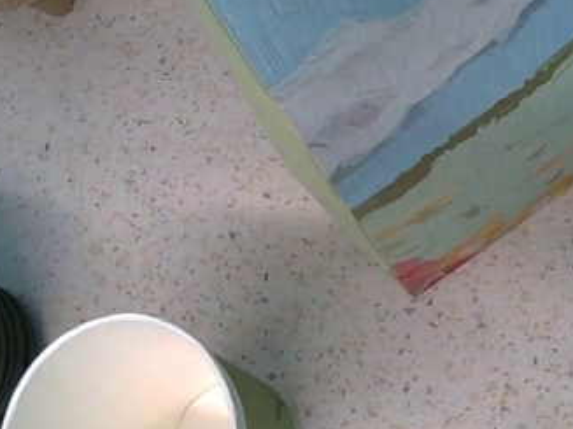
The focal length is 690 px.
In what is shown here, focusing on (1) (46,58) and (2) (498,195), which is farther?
(1) (46,58)

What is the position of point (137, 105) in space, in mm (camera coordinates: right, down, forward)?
(-85, -61, 393)

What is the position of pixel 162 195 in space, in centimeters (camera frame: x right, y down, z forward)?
(-6.7, -1.0, 36.9)

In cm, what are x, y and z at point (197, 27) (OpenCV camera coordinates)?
(-5.1, -10.7, 39.7)

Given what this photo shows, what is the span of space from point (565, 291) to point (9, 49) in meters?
0.357

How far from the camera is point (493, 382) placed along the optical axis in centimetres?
28.8

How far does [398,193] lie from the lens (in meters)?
0.207

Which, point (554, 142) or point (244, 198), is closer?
point (554, 142)

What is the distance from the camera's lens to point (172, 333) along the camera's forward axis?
0.755 feet

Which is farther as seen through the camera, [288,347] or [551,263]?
[288,347]

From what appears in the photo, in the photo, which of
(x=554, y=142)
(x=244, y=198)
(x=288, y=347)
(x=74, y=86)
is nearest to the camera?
(x=554, y=142)

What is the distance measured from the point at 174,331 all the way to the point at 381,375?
0.116 metres

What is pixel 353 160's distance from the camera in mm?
178

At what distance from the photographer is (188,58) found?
15.40 inches

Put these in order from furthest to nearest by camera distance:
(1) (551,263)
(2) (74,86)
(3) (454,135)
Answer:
(2) (74,86) → (1) (551,263) → (3) (454,135)

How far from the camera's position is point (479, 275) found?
304 millimetres

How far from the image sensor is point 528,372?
0.285m

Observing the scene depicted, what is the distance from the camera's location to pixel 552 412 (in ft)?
0.909

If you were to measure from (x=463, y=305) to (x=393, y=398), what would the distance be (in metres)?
0.051

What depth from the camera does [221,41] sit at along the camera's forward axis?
0.430 feet

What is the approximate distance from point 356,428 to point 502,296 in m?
0.086

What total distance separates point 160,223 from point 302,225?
79mm

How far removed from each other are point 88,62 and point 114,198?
9.3 centimetres
